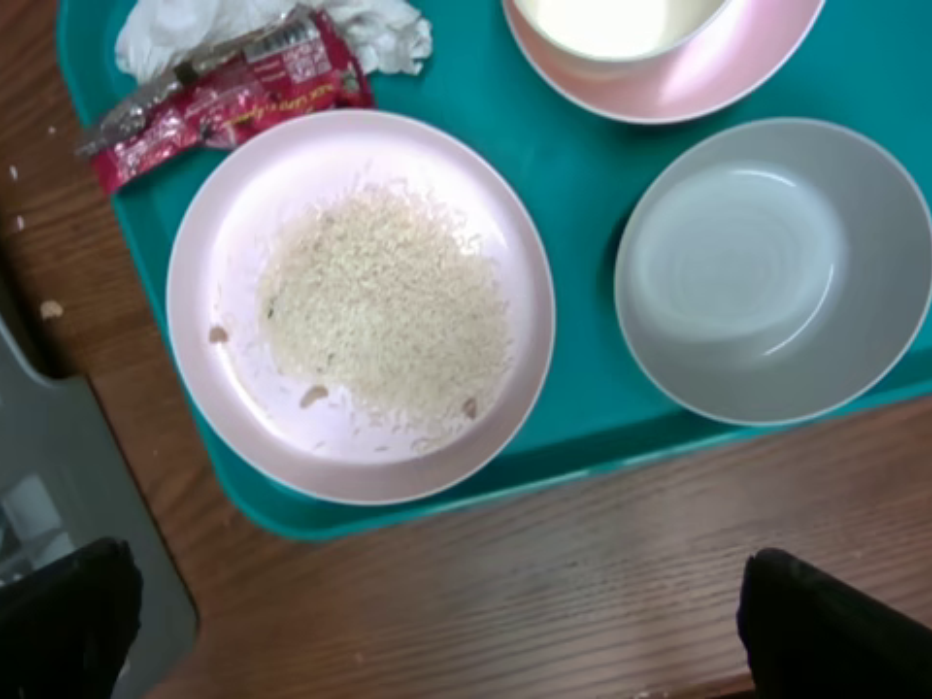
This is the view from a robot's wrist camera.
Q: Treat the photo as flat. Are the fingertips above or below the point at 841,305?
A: below
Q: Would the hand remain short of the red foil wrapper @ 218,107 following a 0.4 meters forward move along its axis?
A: nope
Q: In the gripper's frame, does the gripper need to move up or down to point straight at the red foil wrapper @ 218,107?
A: up
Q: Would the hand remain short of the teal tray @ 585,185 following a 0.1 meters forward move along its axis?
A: yep
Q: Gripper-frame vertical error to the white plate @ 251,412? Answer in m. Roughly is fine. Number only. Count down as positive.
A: 0.10
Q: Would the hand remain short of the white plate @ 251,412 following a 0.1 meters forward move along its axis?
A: yep
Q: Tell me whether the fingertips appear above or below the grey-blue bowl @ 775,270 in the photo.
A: below
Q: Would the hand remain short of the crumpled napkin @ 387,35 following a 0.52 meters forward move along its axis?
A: nope
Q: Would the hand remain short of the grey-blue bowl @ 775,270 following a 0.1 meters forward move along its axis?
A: yep
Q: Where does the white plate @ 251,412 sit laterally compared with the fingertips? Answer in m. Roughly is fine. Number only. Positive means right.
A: -0.10
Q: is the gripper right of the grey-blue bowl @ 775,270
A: nope
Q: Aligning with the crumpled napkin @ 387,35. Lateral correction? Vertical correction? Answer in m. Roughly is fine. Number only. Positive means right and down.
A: -0.02, -0.08
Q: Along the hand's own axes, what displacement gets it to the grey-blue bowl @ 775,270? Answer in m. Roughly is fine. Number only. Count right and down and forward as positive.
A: 0.15, 0.02, 0.20
